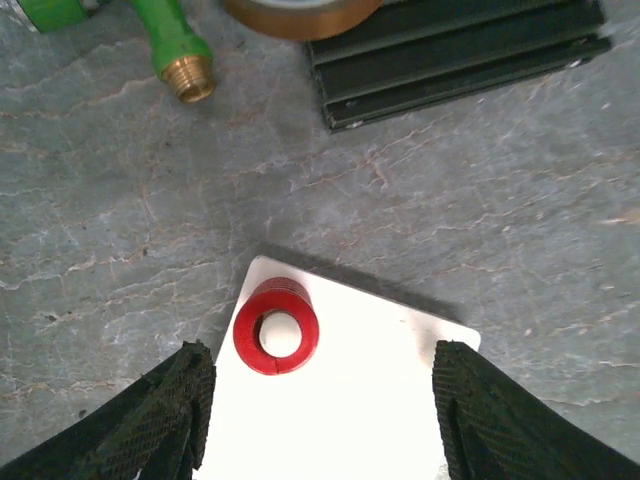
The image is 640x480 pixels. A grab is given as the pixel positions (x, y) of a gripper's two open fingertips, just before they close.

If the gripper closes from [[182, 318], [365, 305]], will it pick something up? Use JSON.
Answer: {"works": true}

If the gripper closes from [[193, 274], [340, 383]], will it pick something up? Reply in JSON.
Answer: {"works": true}

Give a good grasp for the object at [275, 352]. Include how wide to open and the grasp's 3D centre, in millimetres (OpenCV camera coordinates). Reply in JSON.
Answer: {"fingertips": [[210, 317], [340, 320]], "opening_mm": 52, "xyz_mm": [-20, 30, 157]}

